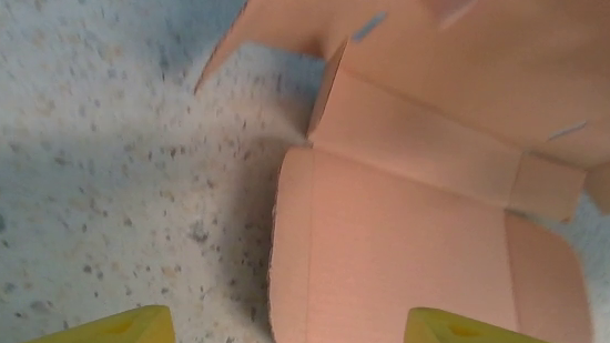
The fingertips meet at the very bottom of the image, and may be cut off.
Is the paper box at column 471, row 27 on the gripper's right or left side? right
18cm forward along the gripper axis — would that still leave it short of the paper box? No
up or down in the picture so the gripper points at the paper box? I'd say up.
